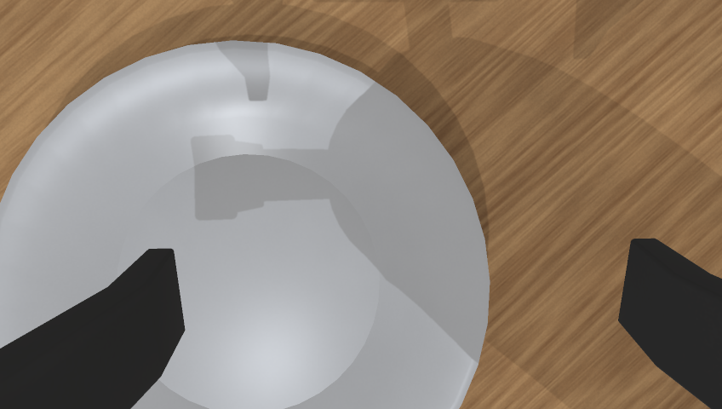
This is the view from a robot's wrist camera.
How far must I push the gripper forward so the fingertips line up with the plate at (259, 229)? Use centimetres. 8.2 cm ahead.
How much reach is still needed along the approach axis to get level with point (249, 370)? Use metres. 0.065 m.
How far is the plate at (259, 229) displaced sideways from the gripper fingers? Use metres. Should be 0.046 m left.
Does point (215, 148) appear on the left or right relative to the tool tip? Looks like left.
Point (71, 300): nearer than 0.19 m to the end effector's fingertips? Yes
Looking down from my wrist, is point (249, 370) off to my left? Yes
